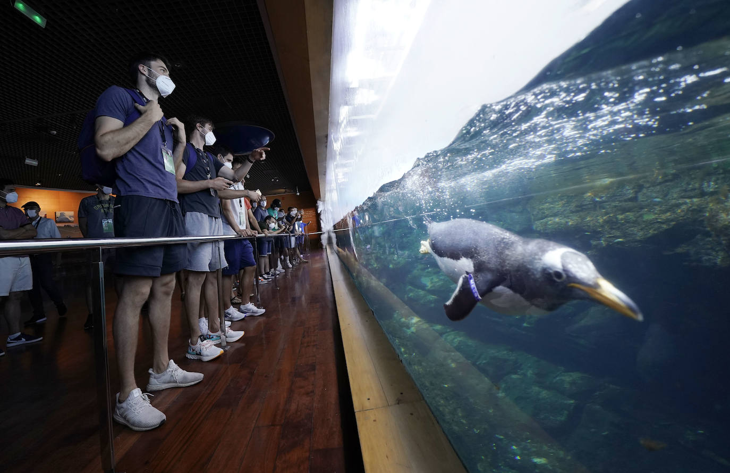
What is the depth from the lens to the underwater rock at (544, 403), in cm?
59.3
